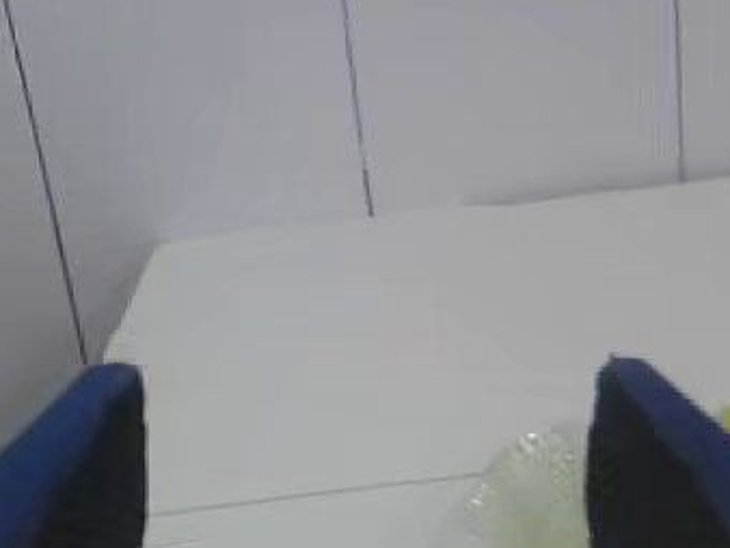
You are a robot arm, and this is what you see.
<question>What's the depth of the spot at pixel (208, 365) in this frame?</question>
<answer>1.05 meters</answer>
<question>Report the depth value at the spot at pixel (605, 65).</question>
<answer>1.30 meters</answer>
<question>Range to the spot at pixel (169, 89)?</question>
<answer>1.30 meters</answer>
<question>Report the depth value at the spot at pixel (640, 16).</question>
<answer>1.27 meters</answer>
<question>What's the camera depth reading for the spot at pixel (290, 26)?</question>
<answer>1.26 meters</answer>
